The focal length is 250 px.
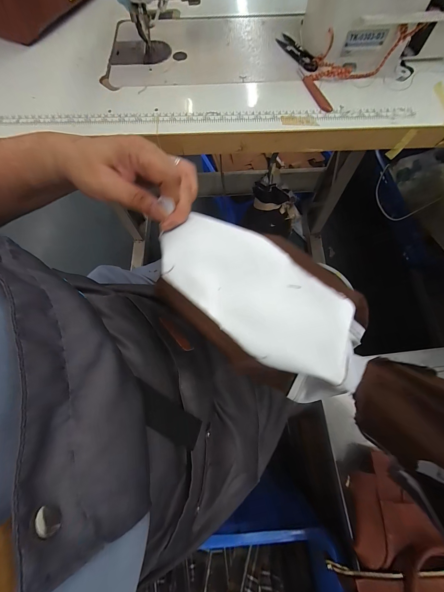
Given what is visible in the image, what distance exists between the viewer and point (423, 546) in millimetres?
352

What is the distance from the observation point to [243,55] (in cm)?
40.7

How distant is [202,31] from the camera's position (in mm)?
435

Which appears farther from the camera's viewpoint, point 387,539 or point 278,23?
point 278,23

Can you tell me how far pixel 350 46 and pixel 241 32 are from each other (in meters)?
0.18

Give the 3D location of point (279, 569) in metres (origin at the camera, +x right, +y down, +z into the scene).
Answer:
(0.145, 0.692, 0.628)

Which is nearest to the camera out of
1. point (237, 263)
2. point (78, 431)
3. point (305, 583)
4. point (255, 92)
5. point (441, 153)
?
point (78, 431)

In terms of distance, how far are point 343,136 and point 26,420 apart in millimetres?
476

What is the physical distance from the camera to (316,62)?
38.6 centimetres

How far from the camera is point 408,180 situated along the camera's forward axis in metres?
0.71

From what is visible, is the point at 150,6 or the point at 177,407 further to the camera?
the point at 150,6

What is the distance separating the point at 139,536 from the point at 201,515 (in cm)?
20.9

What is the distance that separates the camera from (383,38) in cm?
36.0

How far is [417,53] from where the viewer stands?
0.38 m

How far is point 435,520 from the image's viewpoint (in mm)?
264

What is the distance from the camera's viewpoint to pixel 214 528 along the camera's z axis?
0.34m

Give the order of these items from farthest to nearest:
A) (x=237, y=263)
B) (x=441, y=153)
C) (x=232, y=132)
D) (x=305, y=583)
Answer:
(x=441, y=153) → (x=305, y=583) → (x=232, y=132) → (x=237, y=263)

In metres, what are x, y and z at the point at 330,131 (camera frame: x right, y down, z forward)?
(0.157, -0.239, 0.360)

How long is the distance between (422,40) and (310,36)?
0.17 m

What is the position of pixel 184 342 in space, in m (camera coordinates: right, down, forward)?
(-0.054, 0.068, 0.359)

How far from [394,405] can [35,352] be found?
0.24m

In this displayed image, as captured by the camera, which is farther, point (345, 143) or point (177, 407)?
point (345, 143)

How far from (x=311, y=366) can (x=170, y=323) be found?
0.756 ft
